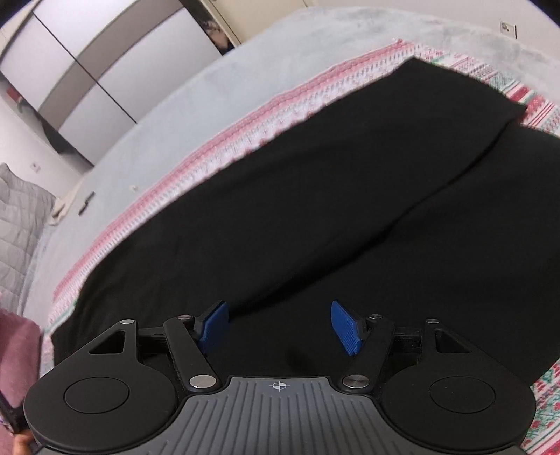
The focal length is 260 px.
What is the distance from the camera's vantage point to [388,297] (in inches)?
7.24

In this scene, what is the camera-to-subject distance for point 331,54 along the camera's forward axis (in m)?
0.461

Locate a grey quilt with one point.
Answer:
(17,217)

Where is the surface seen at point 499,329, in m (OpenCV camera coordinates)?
(0.154, 0.060, 0.131)

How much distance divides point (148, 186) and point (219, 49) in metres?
1.594

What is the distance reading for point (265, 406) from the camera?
0.050 meters

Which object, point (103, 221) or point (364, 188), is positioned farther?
point (103, 221)

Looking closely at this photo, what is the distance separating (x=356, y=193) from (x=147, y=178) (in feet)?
1.742

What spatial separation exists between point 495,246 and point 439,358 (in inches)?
6.31

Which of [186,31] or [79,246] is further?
[186,31]

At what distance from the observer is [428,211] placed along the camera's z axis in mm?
199

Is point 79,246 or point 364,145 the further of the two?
point 79,246

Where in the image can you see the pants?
(297, 210)

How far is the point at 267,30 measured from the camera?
0.903 meters

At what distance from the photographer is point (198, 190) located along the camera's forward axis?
1.232 ft

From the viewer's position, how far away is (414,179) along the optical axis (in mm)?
219

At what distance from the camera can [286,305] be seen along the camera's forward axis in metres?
0.220

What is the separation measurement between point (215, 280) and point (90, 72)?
208.3 centimetres

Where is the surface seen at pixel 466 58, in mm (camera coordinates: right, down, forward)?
(302, -305, 265)
